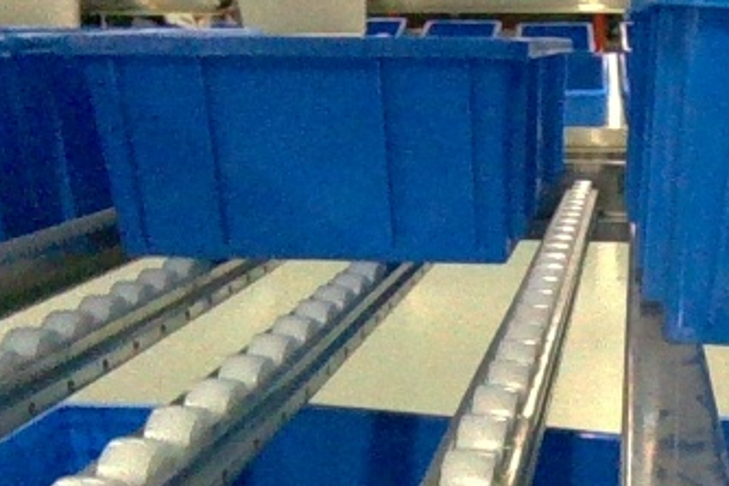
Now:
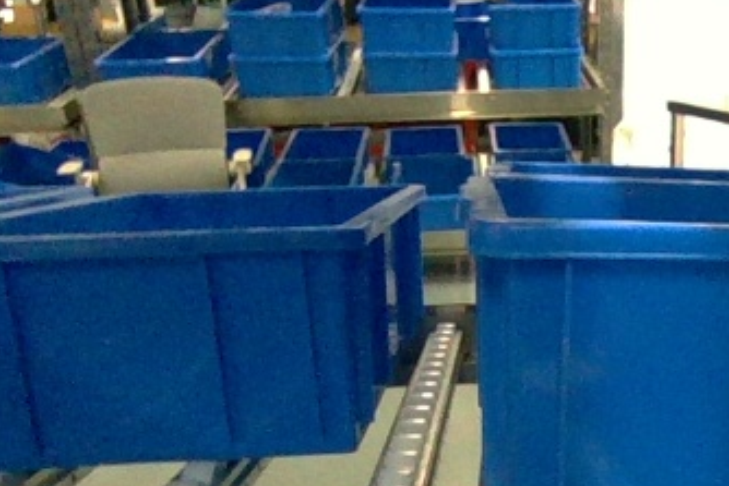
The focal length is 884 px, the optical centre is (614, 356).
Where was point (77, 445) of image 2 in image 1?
[258, 239]
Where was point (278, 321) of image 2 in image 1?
[442, 131]
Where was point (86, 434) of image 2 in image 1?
[264, 230]
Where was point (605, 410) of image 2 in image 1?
out of view
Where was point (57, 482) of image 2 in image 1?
[234, 281]
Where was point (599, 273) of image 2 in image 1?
out of view
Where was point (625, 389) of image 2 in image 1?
out of view
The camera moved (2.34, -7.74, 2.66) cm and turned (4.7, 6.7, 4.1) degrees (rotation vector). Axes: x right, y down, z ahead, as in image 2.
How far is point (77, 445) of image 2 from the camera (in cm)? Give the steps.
Same point in image 1: (258, 239)
Lens distortion: small
Corrected for the turn = (258, 239) rotated by (-4.7, -6.7, -4.1) degrees = (129, 338)
Parallax in y = 338 - 445 = -107 px
Pixels from centre = 338 - 356 = -18 px
Depth = (focal length × move down - pixels from centre × move ahead) / parallax = (884 × (-7.74) - (-18) × 2.66) / (-107) = (-6842.16 - (-47.88)) / (-107) = -6794.28 / (-107) = 63.5 cm
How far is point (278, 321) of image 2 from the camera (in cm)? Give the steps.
Same point in image 1: (442, 131)
Lens distortion: small
Corrected for the turn = (442, 131) rotated by (-4.7, -6.7, -4.1) degrees = (322, 218)
Parallax in y = 218 - 321 = -103 px
Pixels from centre = 218 - 356 = -138 px
Depth = (focal length × move down - pixels from centre × move ahead) / parallax = (884 × (-7.74) - (-138) × 2.66) / (-103) = (-6842.16 - (-367.08)) / (-103) = -6475.08 / (-103) = 62.9 cm
